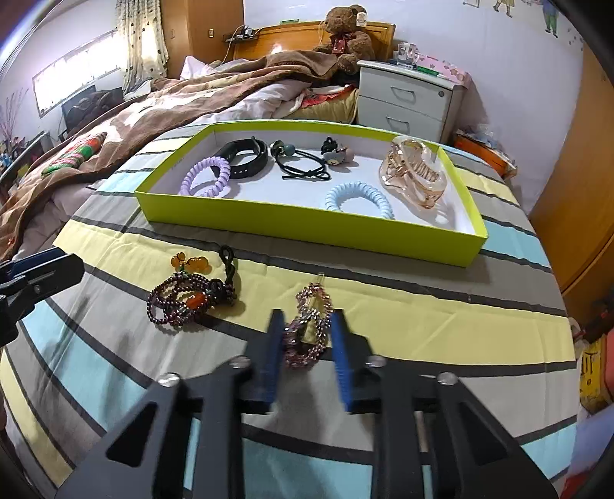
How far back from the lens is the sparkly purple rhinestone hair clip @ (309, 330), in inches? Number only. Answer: 4.8
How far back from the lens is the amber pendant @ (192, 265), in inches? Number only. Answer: 5.8
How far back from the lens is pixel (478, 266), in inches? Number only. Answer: 6.0
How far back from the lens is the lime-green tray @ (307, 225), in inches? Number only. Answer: 5.9
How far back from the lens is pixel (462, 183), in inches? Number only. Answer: 6.6
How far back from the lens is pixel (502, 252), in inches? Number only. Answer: 6.3
